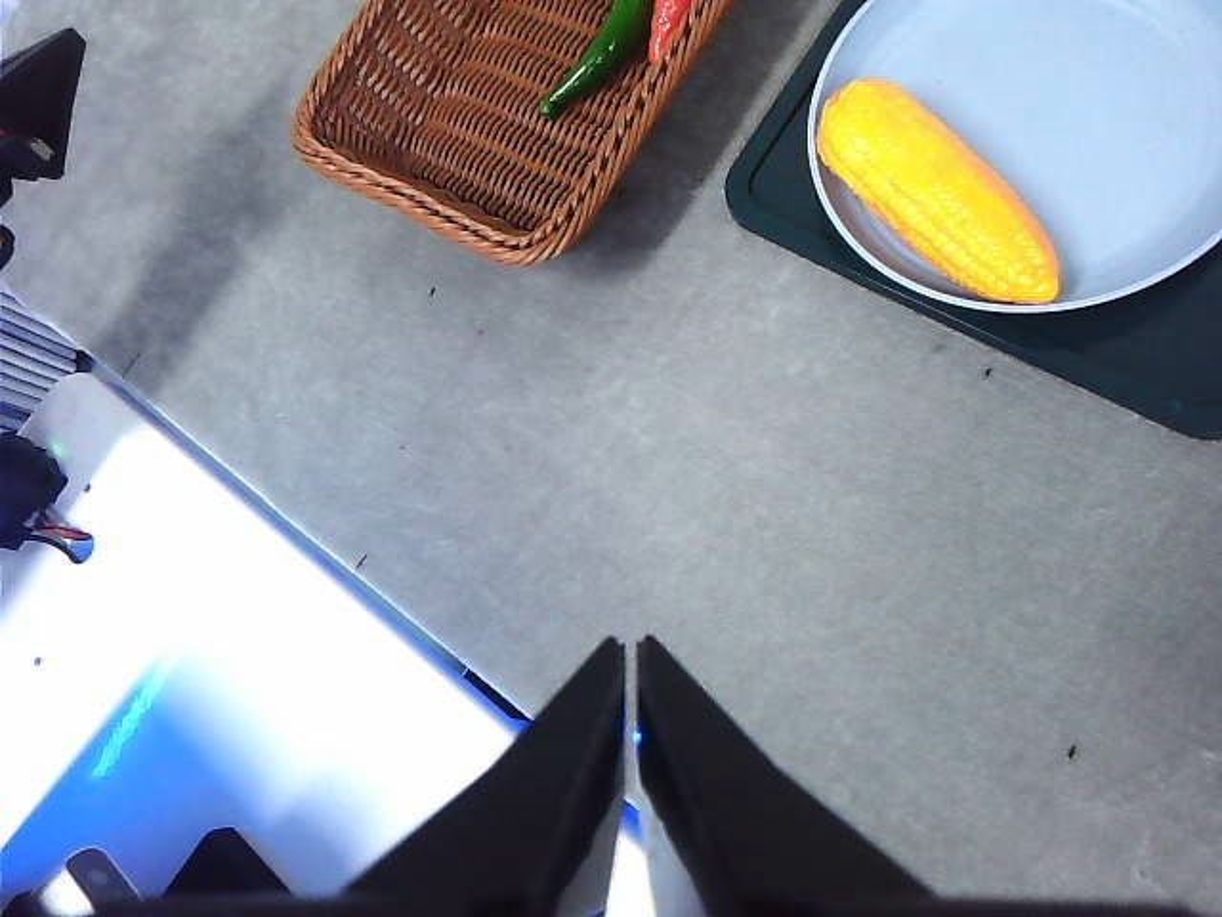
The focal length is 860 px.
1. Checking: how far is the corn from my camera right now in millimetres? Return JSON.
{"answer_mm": 372}
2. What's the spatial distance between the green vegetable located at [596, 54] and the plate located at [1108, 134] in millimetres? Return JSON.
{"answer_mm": 256}
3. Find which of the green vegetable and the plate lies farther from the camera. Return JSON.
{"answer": "green vegetable"}
